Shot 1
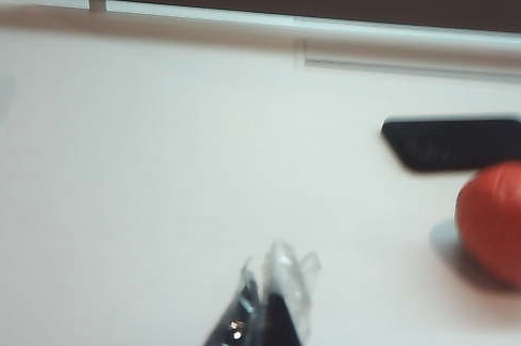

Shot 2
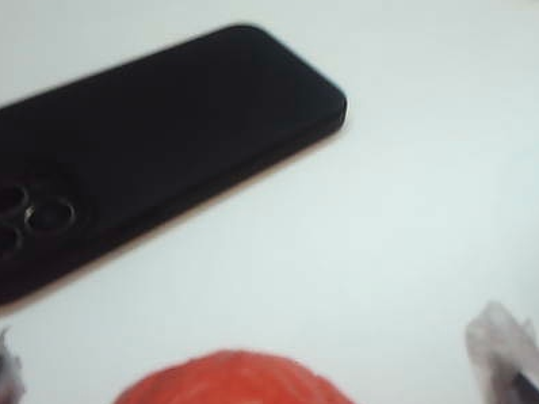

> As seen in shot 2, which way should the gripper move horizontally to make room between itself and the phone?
right
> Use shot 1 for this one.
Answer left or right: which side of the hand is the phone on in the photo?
right
